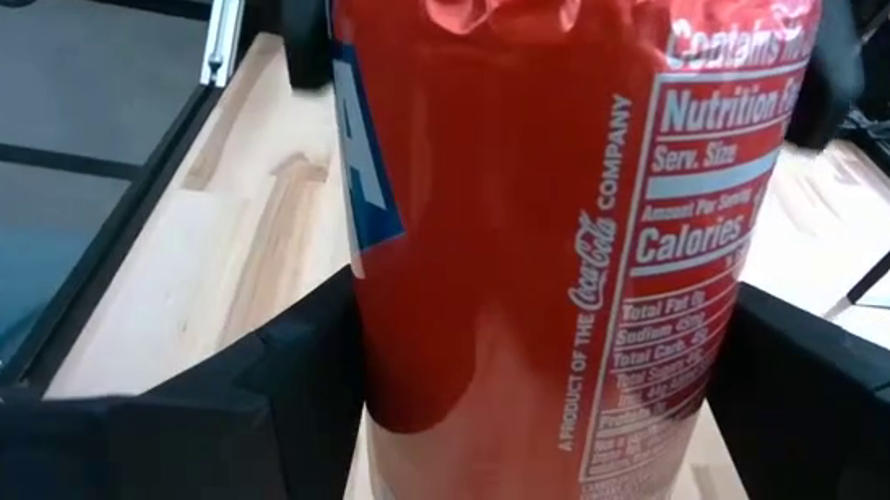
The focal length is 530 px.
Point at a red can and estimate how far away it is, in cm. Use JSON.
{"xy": [572, 51], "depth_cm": 5.4}
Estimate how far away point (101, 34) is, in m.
0.459
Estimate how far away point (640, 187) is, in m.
0.060
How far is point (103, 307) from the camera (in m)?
0.272
